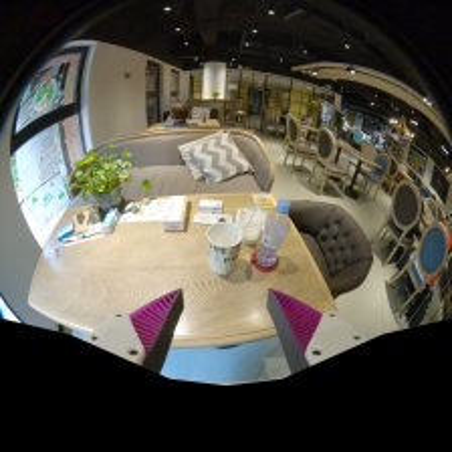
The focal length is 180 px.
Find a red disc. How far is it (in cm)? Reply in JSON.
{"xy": [255, 263], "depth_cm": 52.7}
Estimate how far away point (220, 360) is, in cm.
81.3
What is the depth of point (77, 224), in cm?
57.0
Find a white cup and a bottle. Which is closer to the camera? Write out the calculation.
White cup: at (222, 239), depth ≈ 48.1 cm
Bottle: at (277, 224), depth ≈ 40.7 cm
Depths: 40.7 < 48.1
Closer to the camera: bottle
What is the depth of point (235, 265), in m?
0.484
